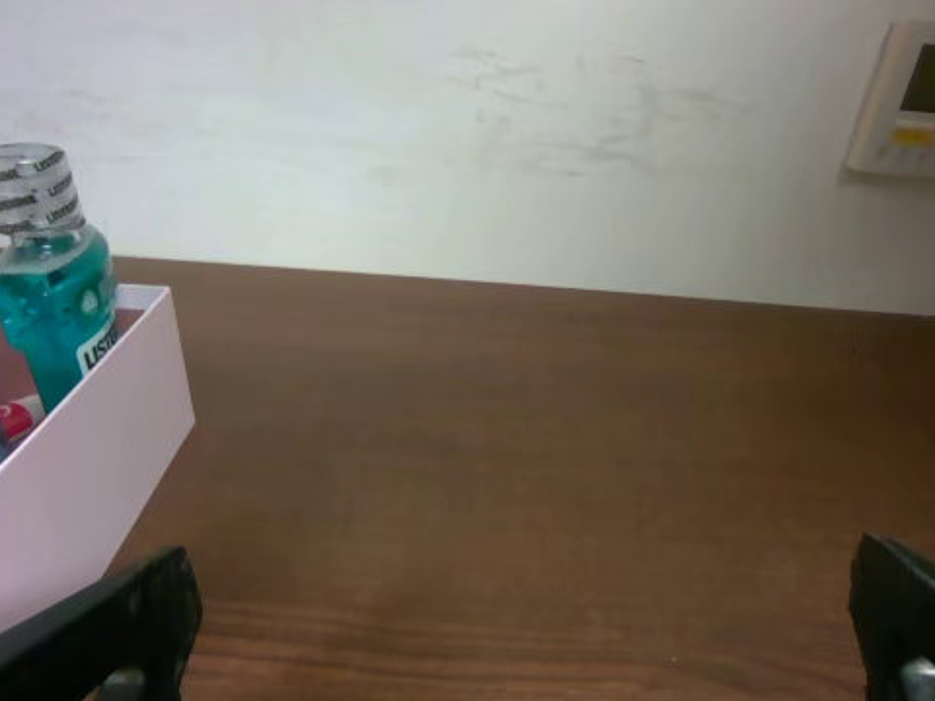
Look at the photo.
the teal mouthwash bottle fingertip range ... 26.3 cm
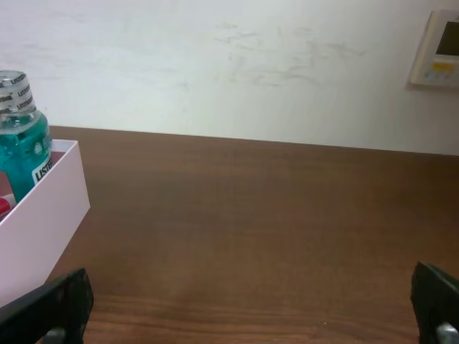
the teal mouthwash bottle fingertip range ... 26.3 cm
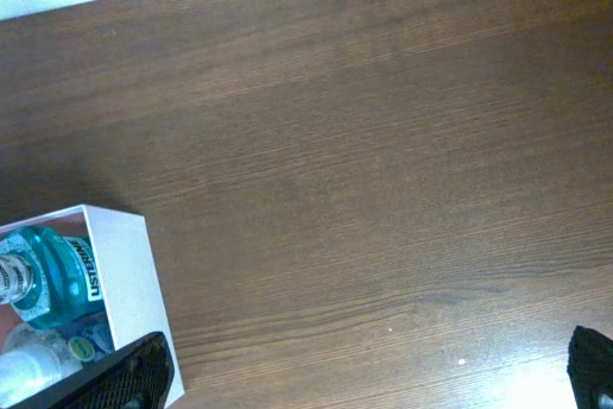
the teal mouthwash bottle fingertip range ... 29.3 cm
